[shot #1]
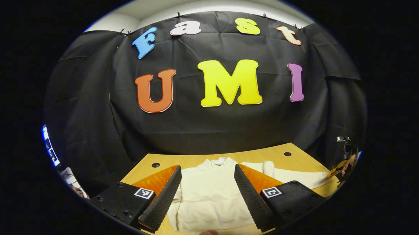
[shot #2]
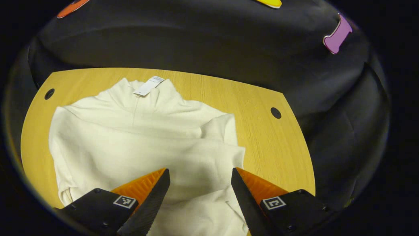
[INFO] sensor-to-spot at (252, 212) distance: 7 centimeters
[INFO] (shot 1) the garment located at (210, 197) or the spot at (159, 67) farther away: The spot at (159, 67)
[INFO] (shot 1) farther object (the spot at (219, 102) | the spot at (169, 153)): The spot at (169, 153)
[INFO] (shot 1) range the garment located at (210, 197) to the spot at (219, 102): 52 centimeters
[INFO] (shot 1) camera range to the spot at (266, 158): 53 centimeters
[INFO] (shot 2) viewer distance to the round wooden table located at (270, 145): 33 centimeters
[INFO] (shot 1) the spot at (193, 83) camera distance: 59 centimeters
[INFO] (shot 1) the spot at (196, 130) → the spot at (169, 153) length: 29 centimeters
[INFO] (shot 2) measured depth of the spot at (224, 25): 26 centimeters
